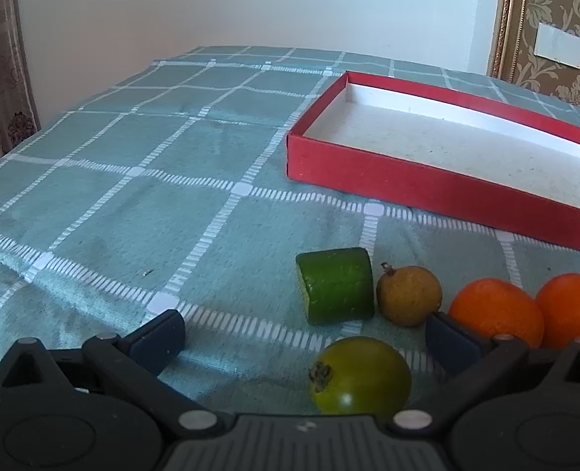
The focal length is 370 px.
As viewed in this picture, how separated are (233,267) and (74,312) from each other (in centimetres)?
8.6

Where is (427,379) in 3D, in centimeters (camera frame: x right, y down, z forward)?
(5.6, 5.9, 13.4)

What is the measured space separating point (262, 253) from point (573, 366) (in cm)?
15.4

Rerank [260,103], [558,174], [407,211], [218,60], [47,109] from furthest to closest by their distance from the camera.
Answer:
1. [47,109]
2. [218,60]
3. [260,103]
4. [558,174]
5. [407,211]

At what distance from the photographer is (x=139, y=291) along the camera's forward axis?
168 millimetres

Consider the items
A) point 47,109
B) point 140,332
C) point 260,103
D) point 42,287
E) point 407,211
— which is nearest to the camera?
point 140,332

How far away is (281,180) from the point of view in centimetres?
25.0

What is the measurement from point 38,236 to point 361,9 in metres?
0.792

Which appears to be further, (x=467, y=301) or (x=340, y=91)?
(x=340, y=91)

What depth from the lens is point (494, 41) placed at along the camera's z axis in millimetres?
654

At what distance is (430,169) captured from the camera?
0.656 ft

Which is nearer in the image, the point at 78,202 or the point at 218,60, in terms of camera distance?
the point at 78,202

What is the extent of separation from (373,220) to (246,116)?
0.602 feet

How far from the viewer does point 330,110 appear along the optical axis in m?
0.317

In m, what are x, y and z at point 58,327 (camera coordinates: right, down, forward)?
(-0.112, 0.045, 0.147)

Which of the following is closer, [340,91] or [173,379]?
[173,379]

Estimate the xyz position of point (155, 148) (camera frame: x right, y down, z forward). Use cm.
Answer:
(-11.4, -7.3, 28.7)

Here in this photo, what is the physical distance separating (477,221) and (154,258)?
0.194 meters

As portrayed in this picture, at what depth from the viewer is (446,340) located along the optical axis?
0.116 m

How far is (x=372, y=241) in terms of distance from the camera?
7.95 inches

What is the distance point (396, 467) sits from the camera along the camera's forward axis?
46 mm

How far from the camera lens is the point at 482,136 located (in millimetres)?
315

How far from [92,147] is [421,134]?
0.984 ft
